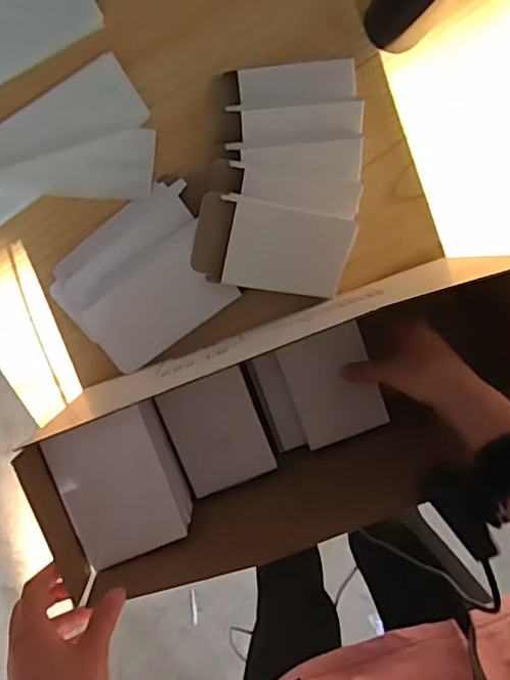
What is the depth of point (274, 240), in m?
0.582
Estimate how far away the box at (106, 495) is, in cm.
51.5
